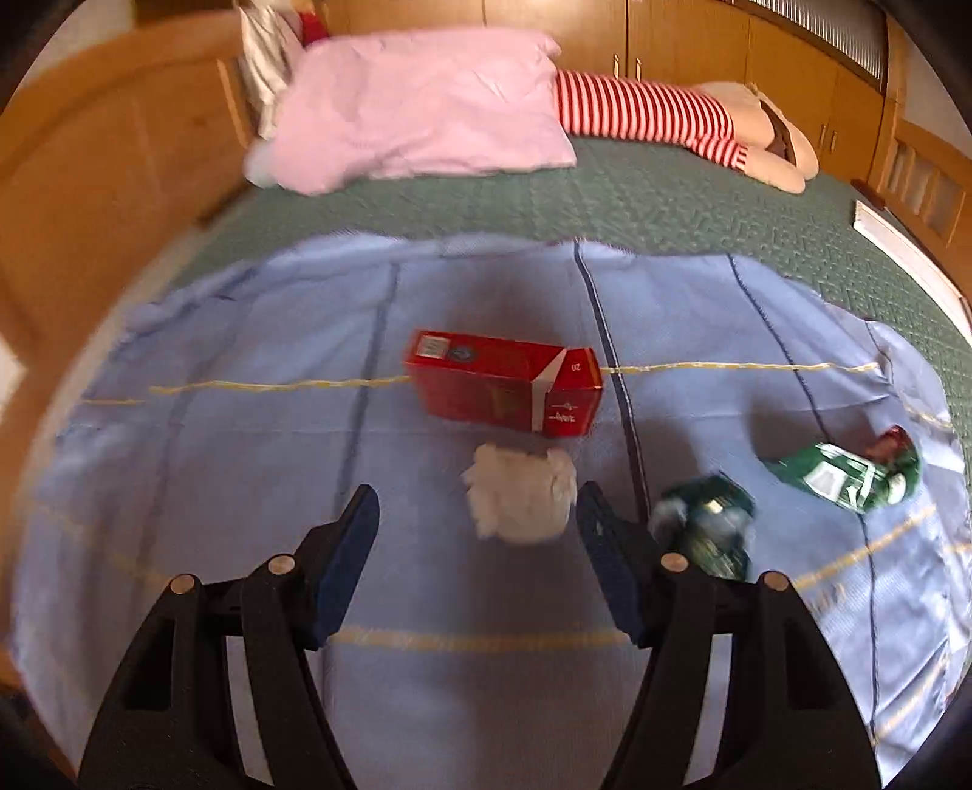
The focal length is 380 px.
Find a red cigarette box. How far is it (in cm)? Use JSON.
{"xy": [507, 382], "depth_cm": 17.2}
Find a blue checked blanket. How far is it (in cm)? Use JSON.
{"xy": [242, 425], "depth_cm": 22.7}
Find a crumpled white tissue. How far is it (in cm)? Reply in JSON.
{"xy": [522, 498], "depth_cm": 18.6}
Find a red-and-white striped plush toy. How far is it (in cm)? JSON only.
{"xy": [657, 122], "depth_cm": 53.3}
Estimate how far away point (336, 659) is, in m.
0.139
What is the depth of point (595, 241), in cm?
32.5
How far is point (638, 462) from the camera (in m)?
0.192
